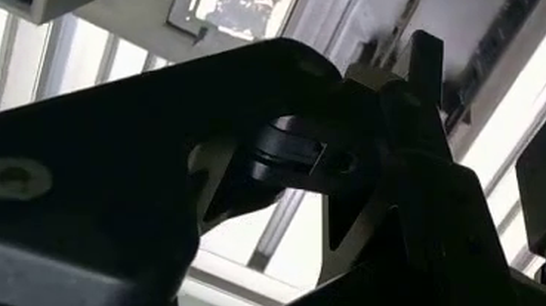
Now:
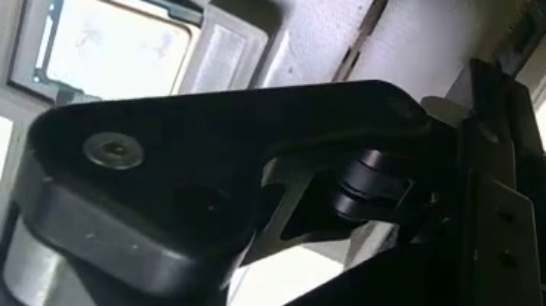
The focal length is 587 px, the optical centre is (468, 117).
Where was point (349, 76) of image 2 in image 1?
[411, 15]
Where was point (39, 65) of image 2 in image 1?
[191, 8]
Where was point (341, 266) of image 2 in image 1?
hidden
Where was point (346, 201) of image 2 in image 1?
on the gripper
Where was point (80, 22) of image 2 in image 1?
out of view
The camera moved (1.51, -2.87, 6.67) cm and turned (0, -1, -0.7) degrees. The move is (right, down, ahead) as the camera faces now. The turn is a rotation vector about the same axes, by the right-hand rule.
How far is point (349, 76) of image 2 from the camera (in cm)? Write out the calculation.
In image 1: (411, 15)
Lens distortion: small
Without the rotation = (411, 15) rotated by (0, 1, 0.7) degrees = (423, 15)
Disparity in x = 423 - 349 = 74 px
Pixels from centre = 423 - 468 = -45 px
Depth = (focal length × move right - pixels from centre × move ahead) / disparity = (587 × 1.51 - (-45) × 6.67) / 74 = (886.37 - (-300.15)) / 74 = 1186.52 / 74 = 16.0 cm
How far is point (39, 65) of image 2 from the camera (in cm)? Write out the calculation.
In image 1: (191, 8)
Lens distortion: too large to triangulate
Estimated depth ≈ 15.8 cm
